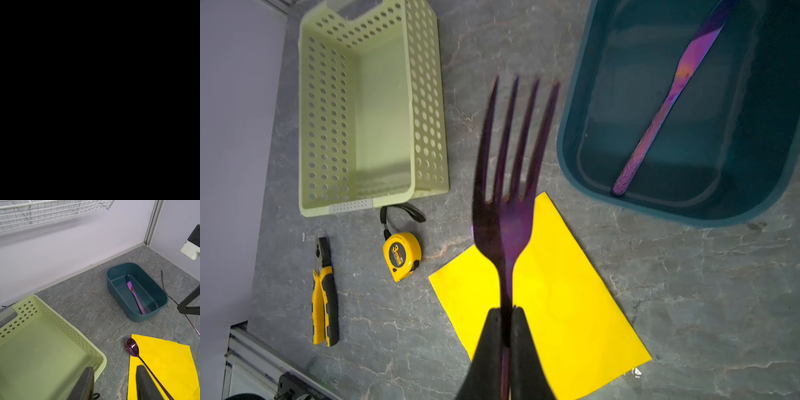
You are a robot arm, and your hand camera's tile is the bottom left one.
Q1. Find the distance between the teal bin at (137,318) and the camera.
(A) 20 cm
(B) 43 cm
(C) 4 cm
(D) 9 cm
A1. B

Q2. Left or right: where is the teal bin at (137,318) relative to the jaws?
(A) right
(B) left
A2. A

